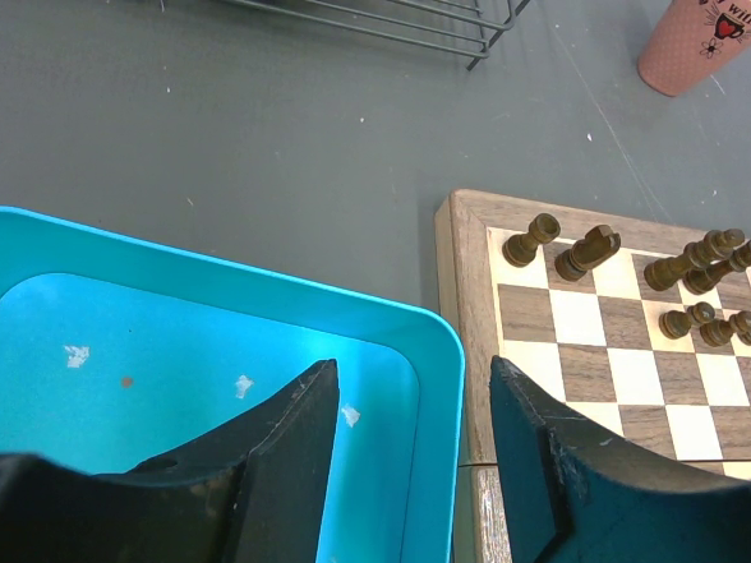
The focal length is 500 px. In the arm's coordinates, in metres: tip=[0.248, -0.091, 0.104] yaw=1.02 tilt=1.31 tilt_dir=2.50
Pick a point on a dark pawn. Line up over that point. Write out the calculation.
Dark pawn: at (676, 322)
Spot straight below the gripper: (348, 425)
Error right in the picture ≈ 0.173 m
Error up in the picture ≈ 0.060 m
Picture right, in the arm's axes = (cos(yaw), sin(yaw)) = (cos(1.02), sin(1.02)) = (0.523, 0.852)
Picture up, in the arm's axes = (-sin(yaw), cos(yaw)) = (-0.852, 0.523)
Move = error right · picture right + error up · picture up = 0.173 · (0.523, 0.852) + 0.060 · (-0.852, 0.523) = (0.039, 0.179) m
Target = tip + move = (0.248, -0.091) + (0.039, 0.179) = (0.287, 0.088) m
Length of the move = √(0.039² + 0.179²) = 0.183 m
Lined up already (within 0.02 m)? 0.183 ≥ 0.02, so no
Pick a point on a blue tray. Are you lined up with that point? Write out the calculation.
Blue tray: at (137, 344)
Spot straight below the gripper: (348, 425)
Error right in the picture ≈ -0.094 m
Error up in the picture ≈ 0.028 m
Picture right, in the arm's axes = (cos(yaw), sin(yaw)) = (cos(1.02), sin(1.02)) = (0.523, 0.852)
Picture up, in the arm's axes = (-sin(yaw), cos(yaw)) = (-0.852, 0.523)
Move = error right · picture right + error up · picture up = -0.094 · (0.523, 0.852) + 0.028 · (-0.852, 0.523) = (-0.073, -0.065) m
Target = tip + move = (0.248, -0.091) + (-0.073, -0.065) = (0.175, -0.156) m
Length of the move = √((-0.073)² + (-0.065)²) = 0.098 m
Lined up (within 0.02 m)? 0.098 ≥ 0.02, so no
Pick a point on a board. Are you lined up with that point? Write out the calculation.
Board: at (718, 409)
Spot straight below the gripper: (348, 425)
Error right in the picture ≈ 0.200 m
Error up in the picture ≈ 0.017 m
Picture right, in the arm's axes = (cos(yaw), sin(yaw)) = (cos(1.02), sin(1.02)) = (0.523, 0.852)
Picture up, in the arm's axes = (-sin(yaw), cos(yaw)) = (-0.852, 0.523)
Move = error right · picture right + error up · picture up = 0.200 · (0.523, 0.852) + 0.017 · (-0.852, 0.523) = (0.090, 0.179) m
Target = tip + move = (0.248, -0.091) + (0.090, 0.179) = (0.338, 0.088) m
Length of the move = √(0.090² + 0.179²) = 0.200 m
Lined up (within 0.02 m)? 0.200 ≥ 0.02, so no
